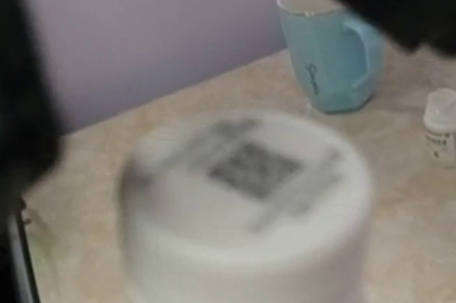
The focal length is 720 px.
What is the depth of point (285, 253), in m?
0.061
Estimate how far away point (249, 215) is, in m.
0.064
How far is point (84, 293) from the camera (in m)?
0.522
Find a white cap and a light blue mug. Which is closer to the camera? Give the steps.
White cap: pixel (444, 115), depth ~ 54.1 cm
Light blue mug: pixel (334, 48), depth ~ 60.4 cm
Depths: 54.1 < 60.4
Closer to the camera: white cap
